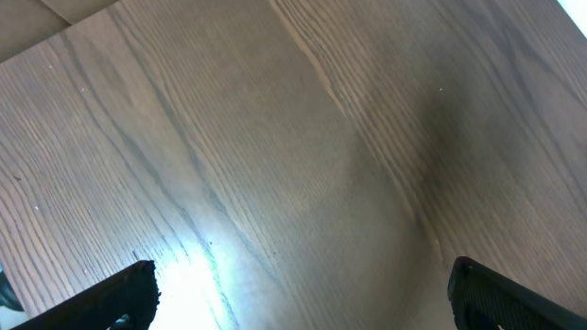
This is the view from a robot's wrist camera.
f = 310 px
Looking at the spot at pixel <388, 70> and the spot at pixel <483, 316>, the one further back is the spot at pixel <388, 70>.
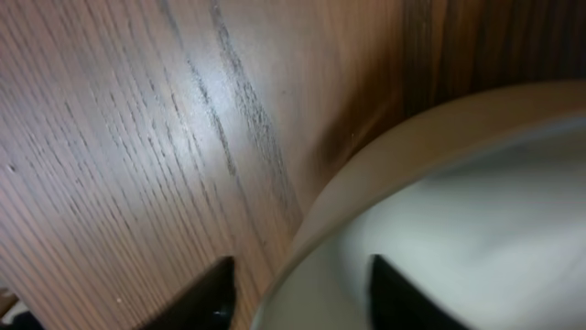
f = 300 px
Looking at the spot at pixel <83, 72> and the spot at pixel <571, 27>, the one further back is the spot at pixel <83, 72>.
